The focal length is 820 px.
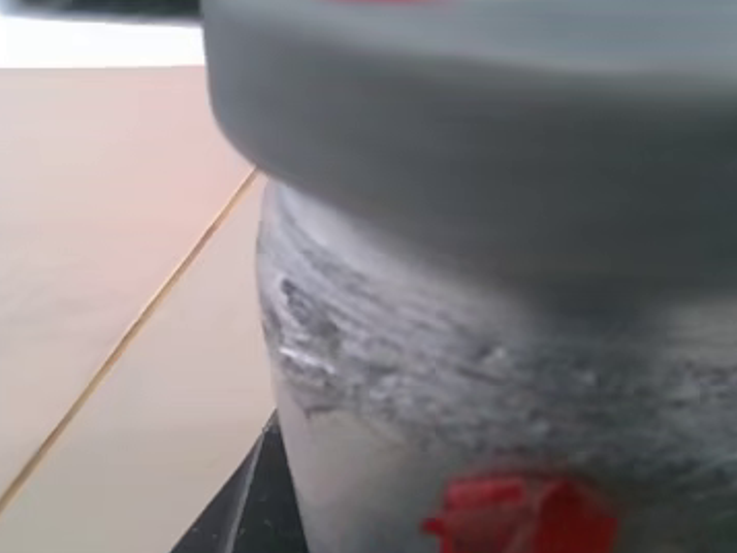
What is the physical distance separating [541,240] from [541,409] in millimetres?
11

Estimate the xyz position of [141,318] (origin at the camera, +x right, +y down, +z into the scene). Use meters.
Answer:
(-0.110, 0.021, 0.406)

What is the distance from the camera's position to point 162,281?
43.4 centimetres

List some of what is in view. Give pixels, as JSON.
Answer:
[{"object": "jar", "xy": [579, 541]}]

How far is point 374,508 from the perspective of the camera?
0.180 ft

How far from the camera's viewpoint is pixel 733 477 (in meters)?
0.052

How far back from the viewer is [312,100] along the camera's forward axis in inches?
2.10

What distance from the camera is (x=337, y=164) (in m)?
0.054

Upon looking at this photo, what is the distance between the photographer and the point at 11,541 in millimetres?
287

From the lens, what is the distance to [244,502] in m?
0.070

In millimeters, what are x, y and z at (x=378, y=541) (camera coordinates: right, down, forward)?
(1, 18, 55)

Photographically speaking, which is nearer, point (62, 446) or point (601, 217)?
point (601, 217)

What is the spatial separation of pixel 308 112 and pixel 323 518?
2.8 centimetres

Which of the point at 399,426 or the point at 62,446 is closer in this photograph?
the point at 399,426

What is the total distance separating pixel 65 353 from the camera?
0.386 m
